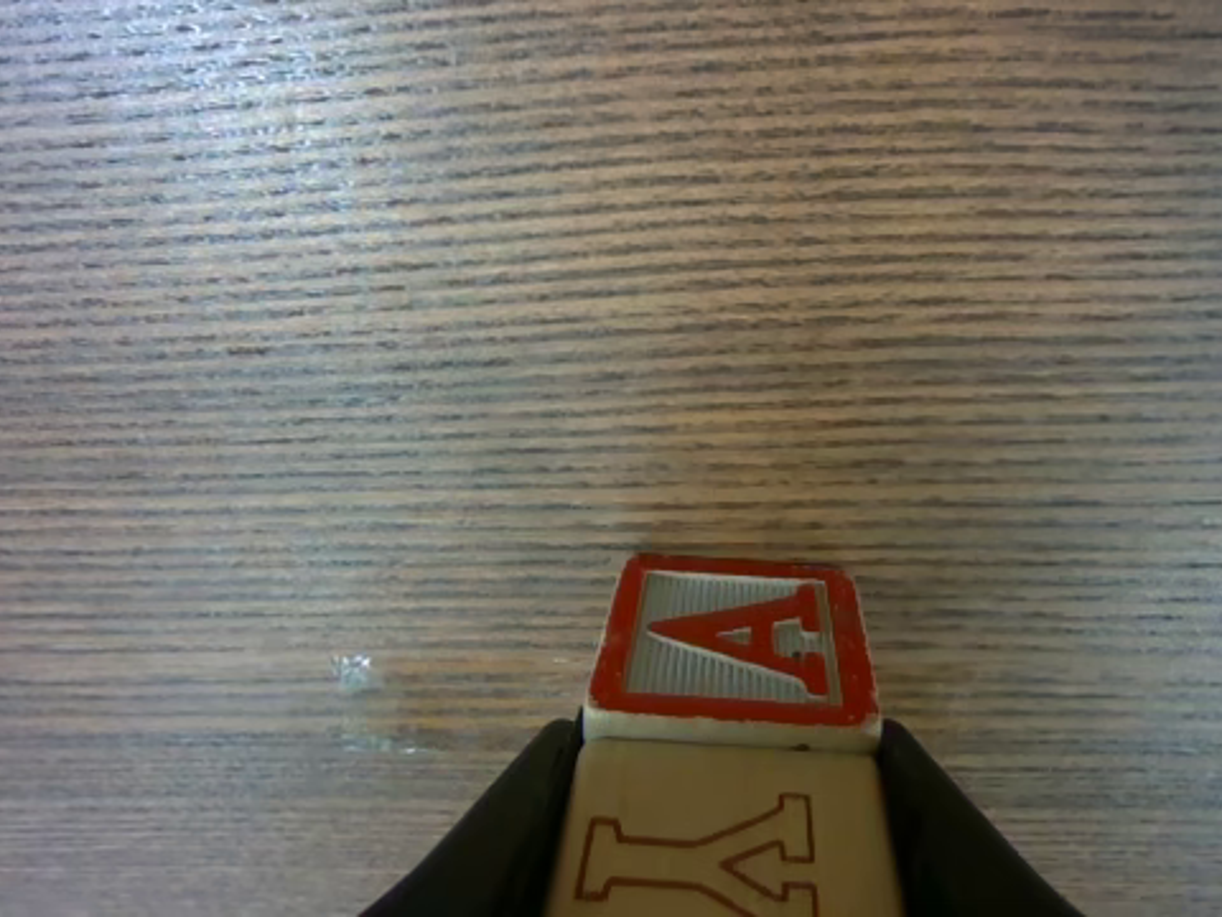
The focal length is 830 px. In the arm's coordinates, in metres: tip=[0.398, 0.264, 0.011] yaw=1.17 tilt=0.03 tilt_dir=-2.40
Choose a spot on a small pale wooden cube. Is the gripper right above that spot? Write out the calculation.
Small pale wooden cube: pixel (734, 841)
Spot straight below the gripper: (729, 643)
Gap right in the picture ≈ 0.002 m
Gap up in the picture ≈ 0.012 m (as if seen from straight overhead; perspective puts the point's pixel below the landing spot)
Picture right, in the arm's axes = (cos(yaw), sin(yaw)) = (cos(1.17), sin(1.17)) = (0.390, 0.921)
Picture up, in the arm's axes = (-sin(yaw), cos(yaw)) = (-0.921, 0.390)
Move = gap right × picture right + gap up × picture up = 0.002 × (0.390, 0.921) + 0.012 × (-0.921, 0.390) = (-0.010, 0.007) m
Goal = tip + move = (0.398, 0.264) + (-0.010, 0.007) = (0.388, 0.271) m
Distance to move = √((-0.010)² + 0.007²) = 0.012 m
Lined up (within 0.02 m)? 0.012 < 0.02, so yes
